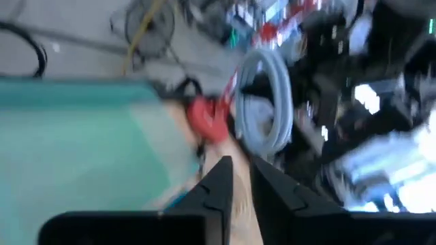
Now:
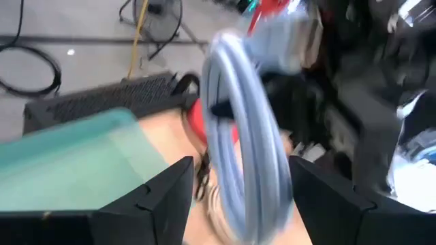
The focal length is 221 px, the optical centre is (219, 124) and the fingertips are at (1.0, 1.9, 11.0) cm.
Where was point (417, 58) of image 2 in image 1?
[358, 67]
